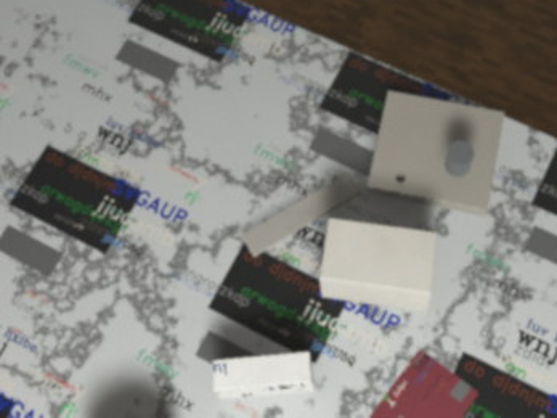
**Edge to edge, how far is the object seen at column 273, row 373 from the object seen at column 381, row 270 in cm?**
about 5cm

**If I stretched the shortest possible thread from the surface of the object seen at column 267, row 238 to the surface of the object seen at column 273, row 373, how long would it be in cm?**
about 9cm

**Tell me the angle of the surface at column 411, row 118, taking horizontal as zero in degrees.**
about 0 deg

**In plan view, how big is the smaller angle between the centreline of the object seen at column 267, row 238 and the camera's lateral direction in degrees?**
about 31 deg

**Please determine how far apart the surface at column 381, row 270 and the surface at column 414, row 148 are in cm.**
about 12cm

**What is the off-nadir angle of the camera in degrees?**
about 19 deg

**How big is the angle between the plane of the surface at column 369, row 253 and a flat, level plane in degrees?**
about 0 deg

